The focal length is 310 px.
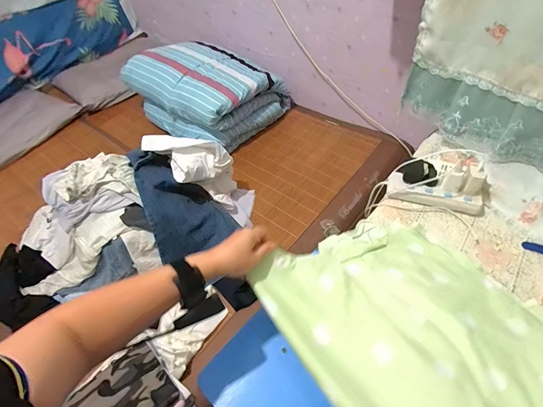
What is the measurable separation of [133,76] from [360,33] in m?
1.004

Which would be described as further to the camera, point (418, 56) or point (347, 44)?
point (347, 44)

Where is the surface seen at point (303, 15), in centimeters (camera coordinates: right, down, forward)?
(14.1, -82.0, 133.6)

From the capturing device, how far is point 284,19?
1.399 meters

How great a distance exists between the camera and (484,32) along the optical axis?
678mm

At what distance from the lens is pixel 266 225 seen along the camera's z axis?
1.160 meters

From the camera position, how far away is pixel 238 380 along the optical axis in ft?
1.693

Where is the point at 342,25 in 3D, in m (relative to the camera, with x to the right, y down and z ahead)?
(0.289, -0.729, 1.254)

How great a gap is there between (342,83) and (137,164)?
3.250ft

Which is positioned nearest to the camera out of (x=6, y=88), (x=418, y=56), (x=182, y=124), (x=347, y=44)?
(x=418, y=56)

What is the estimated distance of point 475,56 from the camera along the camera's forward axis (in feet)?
2.363

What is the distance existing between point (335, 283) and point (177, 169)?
0.713 metres

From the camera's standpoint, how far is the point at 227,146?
1405mm

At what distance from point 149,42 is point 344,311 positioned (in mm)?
2328

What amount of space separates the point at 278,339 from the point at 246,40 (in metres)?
1.593

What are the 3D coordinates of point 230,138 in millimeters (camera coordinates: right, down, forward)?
(-183, -287, 1362)

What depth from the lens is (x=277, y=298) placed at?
18.76 inches

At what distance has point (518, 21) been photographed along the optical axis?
0.625m

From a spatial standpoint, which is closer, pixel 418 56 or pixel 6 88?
pixel 418 56

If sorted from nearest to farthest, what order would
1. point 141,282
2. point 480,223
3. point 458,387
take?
1. point 141,282
2. point 458,387
3. point 480,223

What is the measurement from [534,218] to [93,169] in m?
1.185

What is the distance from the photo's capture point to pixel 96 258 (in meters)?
0.920

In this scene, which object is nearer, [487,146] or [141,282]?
[141,282]
